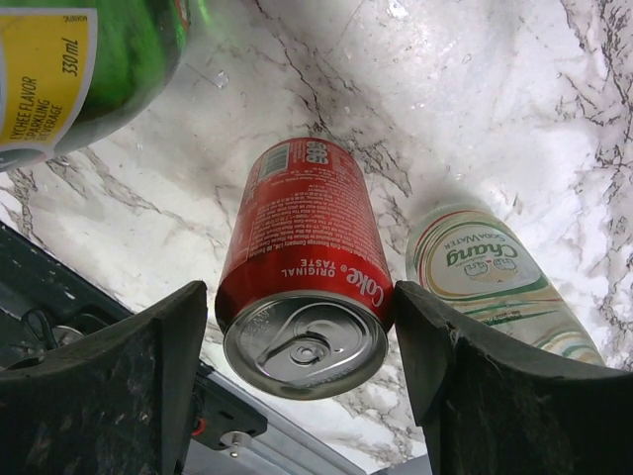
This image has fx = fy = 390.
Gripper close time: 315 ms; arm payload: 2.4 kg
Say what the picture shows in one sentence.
The picture shows a close view of a gripper around a red Coke can, with other drink containers nearby on a marbled surface.
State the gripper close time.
The gripper close time is 315 ms.
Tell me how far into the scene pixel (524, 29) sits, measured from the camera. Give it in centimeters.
Roughly 17.7 cm
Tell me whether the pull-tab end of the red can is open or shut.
The pull-tab end of the red can looks shut.
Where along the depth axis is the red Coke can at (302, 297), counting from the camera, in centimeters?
Roughly 11.9 cm
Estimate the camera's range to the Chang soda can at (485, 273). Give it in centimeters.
Roughly 17.5 cm
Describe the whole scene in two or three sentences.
A red Coke can sits between two dark gripper fingers above a white marbled surface with grey veins. A green container with a yellow label is at the upper left, and a clear or pale container with a Chang label lies at the right. Some dark equipment and a metallic bar are visible at the lower left.
